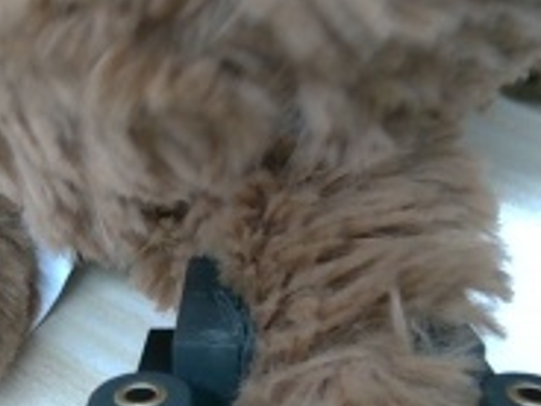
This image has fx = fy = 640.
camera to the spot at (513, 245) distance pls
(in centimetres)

about 14.9 centimetres

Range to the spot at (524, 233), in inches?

about 5.9 inches

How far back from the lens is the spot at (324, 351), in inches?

about 2.9 inches

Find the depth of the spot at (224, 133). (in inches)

about 3.3 inches

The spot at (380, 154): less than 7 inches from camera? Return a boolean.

true

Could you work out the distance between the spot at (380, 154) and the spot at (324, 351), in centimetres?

about 2.9 centimetres

